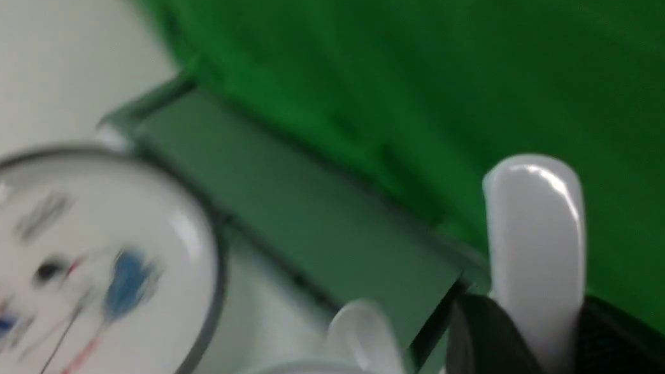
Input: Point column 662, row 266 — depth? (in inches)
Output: 14.1 in
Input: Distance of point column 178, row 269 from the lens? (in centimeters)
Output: 33.6 cm
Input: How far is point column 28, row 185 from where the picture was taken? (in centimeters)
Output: 35.2 cm
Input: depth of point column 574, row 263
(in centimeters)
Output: 10.5 cm
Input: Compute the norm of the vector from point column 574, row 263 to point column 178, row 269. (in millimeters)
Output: 270 mm
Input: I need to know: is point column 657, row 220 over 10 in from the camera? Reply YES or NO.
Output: YES
